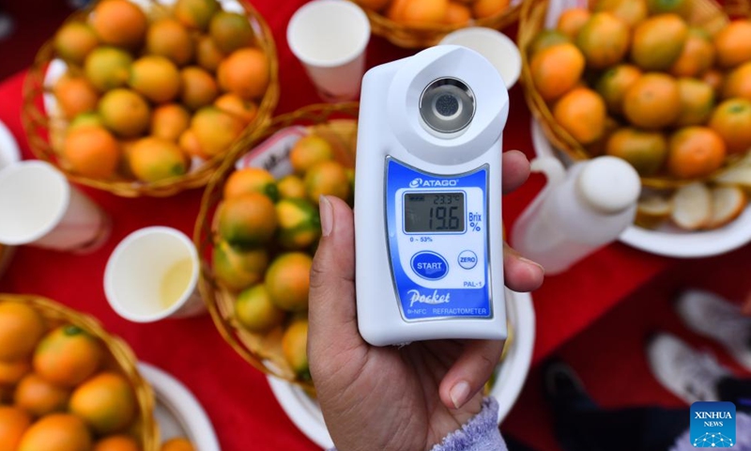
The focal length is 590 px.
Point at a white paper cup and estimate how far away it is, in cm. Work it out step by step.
Pixel: (152, 275)
Edges: (104, 286), (197, 267)
Span in the image = √((197 - 104)² + (286 - 267)²) = 95 px
Real span ≈ 7.7 cm
Depth = focal length · real span / span in the image = 590 · 7.7 / 95 = 47.8 cm
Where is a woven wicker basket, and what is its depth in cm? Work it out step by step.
Pixel: (205, 233)
Edges: (230, 343), (300, 109)
Span in the image = √((300 - 230)² + (343 - 109)²) = 244 px
Real span ≈ 20.3 cm
Depth = focal length · real span / span in the image = 590 · 20.3 / 244 = 49.1 cm
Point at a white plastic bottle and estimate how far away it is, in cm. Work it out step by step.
Pixel: (576, 210)
Edges: (522, 254), (632, 167)
Span in the image = √((632 - 522)² + (254 - 167)²) = 140 px
Real span ≈ 10.6 cm
Depth = focal length · real span / span in the image = 590 · 10.6 / 140 = 44.7 cm
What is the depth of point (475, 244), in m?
0.371
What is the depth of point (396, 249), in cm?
36.7
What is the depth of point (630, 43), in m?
0.531
